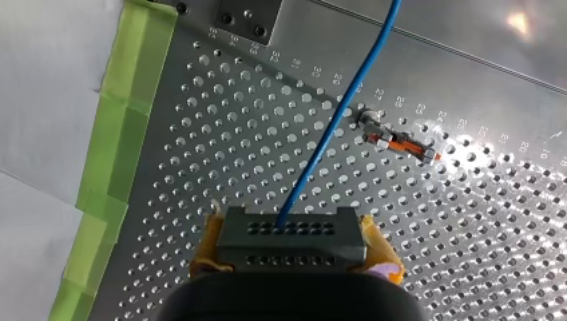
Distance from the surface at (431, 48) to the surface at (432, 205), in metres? 0.143 m
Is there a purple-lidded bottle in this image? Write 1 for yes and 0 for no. 0
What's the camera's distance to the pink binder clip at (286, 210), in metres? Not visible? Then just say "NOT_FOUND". NOT_FOUND
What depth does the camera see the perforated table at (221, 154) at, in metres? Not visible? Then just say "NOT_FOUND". 0.387 m
